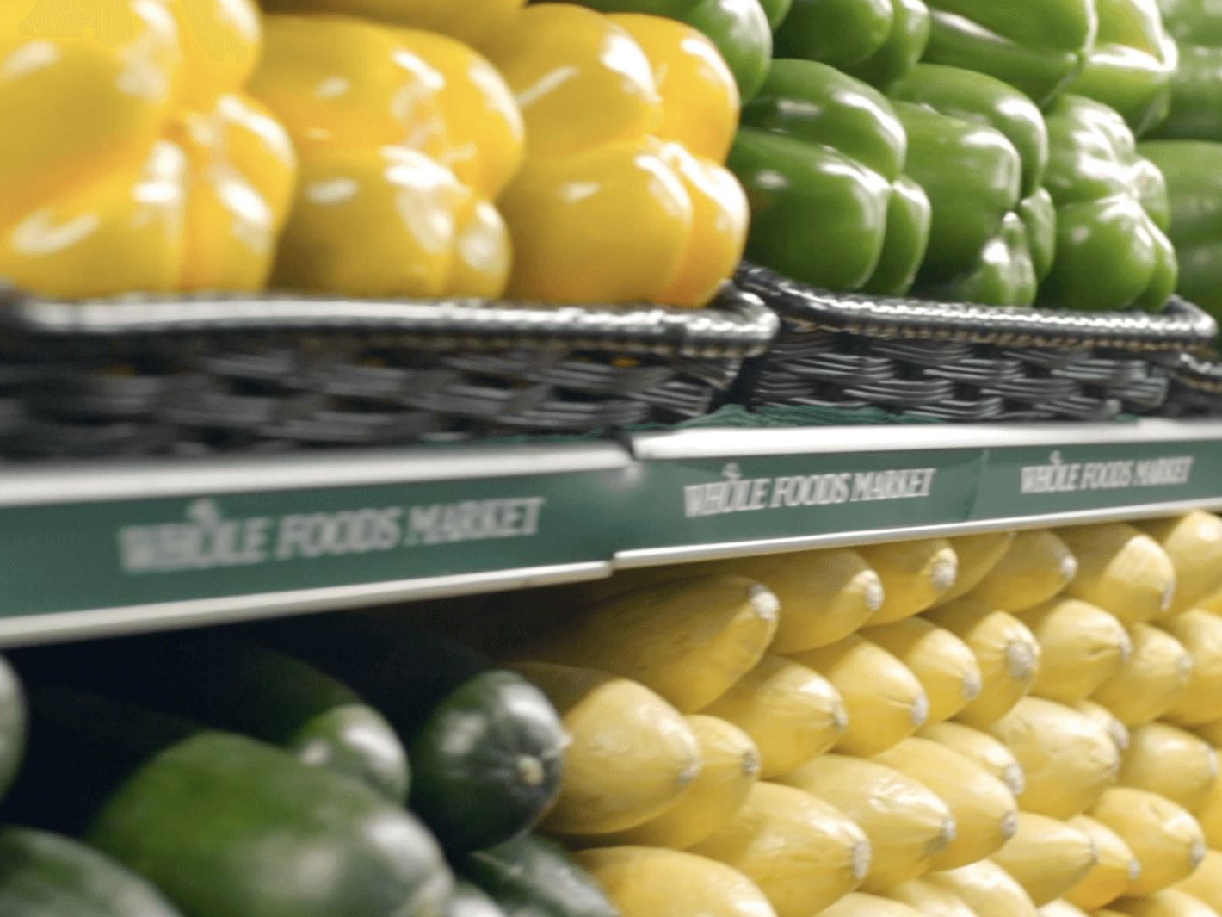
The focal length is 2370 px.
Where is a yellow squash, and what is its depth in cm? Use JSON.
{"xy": [667, 638], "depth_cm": 77.2}
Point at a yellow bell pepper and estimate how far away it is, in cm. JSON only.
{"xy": [84, 112], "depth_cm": 54.0}
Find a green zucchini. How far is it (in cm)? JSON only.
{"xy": [243, 851], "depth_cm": 57.6}
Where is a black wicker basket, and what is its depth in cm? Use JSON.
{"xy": [299, 367], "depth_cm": 57.8}
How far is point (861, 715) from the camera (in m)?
0.844
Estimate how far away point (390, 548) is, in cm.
62.1
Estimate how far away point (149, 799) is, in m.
0.591
